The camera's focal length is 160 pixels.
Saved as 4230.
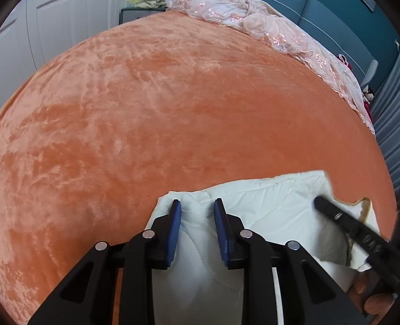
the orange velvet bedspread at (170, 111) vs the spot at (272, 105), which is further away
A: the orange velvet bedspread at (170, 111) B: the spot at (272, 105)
B
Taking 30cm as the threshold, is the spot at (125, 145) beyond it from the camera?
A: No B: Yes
A
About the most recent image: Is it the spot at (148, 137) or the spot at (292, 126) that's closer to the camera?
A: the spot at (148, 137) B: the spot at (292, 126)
A
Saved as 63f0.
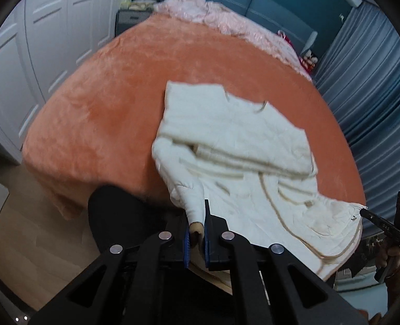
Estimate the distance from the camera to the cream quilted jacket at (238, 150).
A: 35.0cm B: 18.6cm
A
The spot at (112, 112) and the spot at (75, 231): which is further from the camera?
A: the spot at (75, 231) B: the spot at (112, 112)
A
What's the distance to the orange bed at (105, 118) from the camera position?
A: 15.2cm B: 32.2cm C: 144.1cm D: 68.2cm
B
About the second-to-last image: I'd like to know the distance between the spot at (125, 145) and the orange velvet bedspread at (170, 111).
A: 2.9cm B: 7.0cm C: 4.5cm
B
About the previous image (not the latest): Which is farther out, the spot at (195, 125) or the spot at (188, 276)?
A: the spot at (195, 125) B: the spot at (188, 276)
A
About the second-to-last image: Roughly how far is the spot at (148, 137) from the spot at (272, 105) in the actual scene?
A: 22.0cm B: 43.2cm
A
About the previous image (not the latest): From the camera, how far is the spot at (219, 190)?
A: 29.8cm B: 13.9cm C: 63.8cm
B
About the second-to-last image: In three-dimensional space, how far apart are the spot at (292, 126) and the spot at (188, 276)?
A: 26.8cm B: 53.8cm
A
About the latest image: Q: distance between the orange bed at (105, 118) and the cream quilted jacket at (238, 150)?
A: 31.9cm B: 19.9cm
A
